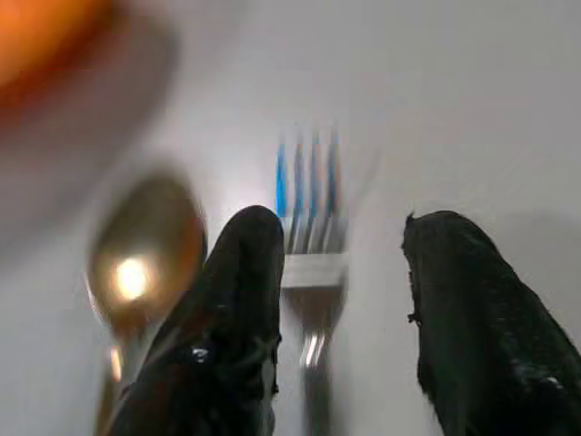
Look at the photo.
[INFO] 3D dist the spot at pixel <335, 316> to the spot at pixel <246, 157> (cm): 8.0
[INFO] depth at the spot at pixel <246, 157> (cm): 19.4
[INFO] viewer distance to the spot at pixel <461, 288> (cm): 7.3
